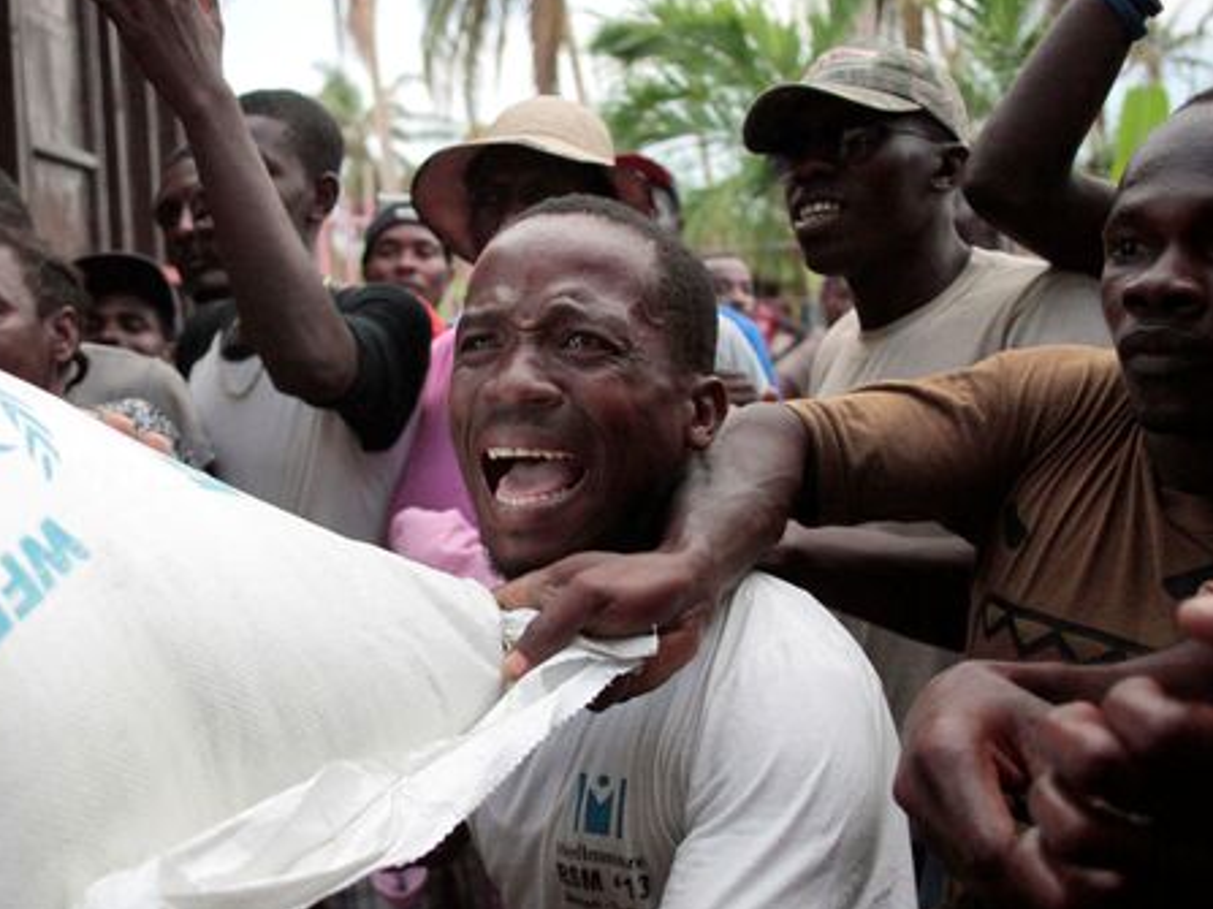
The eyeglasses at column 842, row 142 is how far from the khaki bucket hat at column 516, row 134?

Approximately 0.40 m

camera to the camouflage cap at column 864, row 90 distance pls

Approximately 2.34 m

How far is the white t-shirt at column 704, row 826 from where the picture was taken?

Approximately 1.54 m

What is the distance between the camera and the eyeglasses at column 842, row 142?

Approximately 2.36 m

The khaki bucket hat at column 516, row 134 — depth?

Approximately 2.57 m

